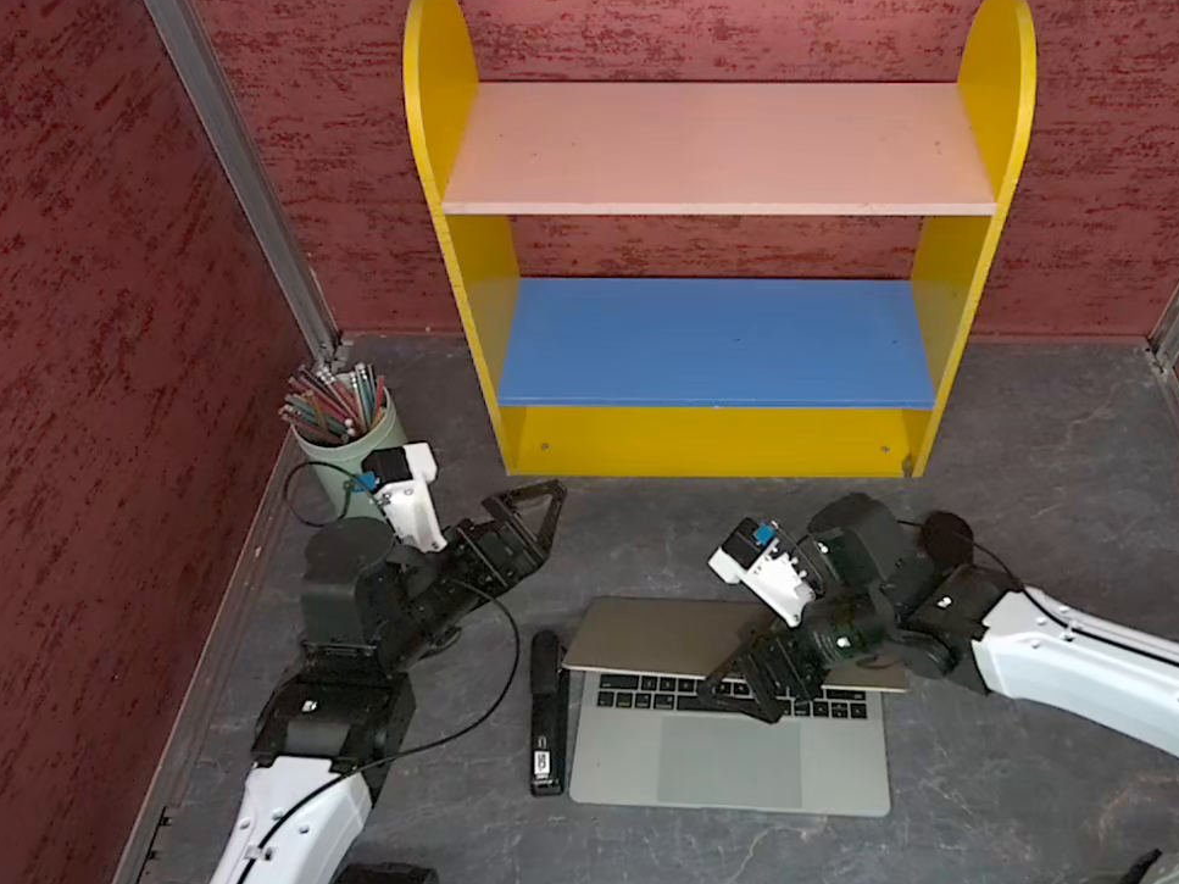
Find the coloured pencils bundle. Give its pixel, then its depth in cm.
(337, 405), 98.5 cm
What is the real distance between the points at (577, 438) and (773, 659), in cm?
48.0
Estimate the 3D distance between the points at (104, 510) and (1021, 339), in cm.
111.1
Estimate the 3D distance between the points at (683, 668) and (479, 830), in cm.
26.2
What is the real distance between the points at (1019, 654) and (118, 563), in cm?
80.9
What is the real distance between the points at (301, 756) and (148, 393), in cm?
52.3
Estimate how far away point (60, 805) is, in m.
0.772
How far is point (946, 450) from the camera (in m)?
1.121
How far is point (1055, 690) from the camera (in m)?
0.566
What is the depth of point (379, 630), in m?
0.588
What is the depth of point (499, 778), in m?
0.858
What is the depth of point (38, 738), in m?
0.732
